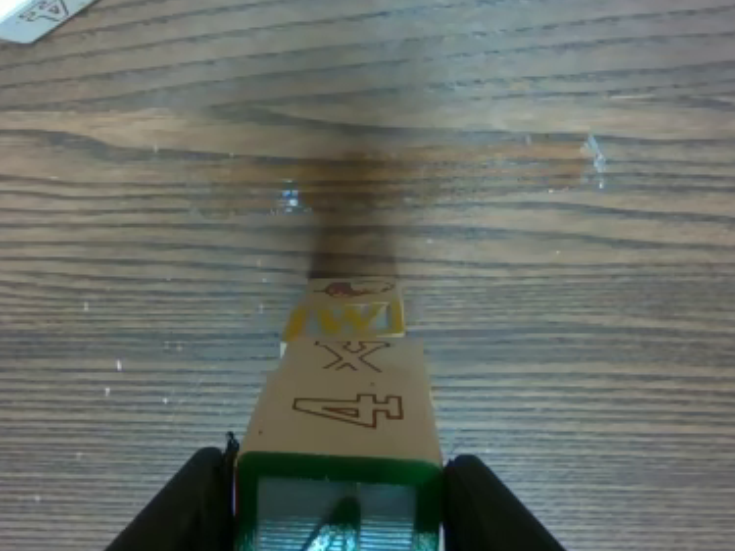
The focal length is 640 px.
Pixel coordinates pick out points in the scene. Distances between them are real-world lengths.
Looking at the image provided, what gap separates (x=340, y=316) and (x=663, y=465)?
5.36 inches

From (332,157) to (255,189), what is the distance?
0.087ft

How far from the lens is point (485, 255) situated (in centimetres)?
20.6

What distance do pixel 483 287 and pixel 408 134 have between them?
0.180ft

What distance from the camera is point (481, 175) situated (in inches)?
7.85

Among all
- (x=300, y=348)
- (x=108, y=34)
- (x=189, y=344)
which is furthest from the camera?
(x=189, y=344)

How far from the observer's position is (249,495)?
86 millimetres

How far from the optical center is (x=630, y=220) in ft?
0.66

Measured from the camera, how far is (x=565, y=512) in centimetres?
22.8

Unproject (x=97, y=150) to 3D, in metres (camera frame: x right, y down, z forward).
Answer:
(-0.086, -0.040, 0.199)

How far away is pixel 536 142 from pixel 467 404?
9.0cm

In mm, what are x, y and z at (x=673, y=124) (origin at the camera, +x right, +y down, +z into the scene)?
(94, -46, 195)

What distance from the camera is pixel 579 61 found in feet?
0.62

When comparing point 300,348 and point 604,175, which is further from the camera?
point 604,175

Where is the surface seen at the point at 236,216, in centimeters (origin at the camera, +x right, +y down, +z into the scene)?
(-4.2, -1.9, 20.4)

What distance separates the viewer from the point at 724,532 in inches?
9.00

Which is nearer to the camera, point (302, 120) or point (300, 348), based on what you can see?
point (300, 348)

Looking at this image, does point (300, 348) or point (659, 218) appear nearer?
point (300, 348)

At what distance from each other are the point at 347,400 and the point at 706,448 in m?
0.17

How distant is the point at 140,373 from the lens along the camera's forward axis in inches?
8.56

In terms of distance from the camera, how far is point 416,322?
212 millimetres

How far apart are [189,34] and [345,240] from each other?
0.08m

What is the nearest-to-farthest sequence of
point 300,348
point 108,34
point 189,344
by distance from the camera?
point 300,348, point 108,34, point 189,344
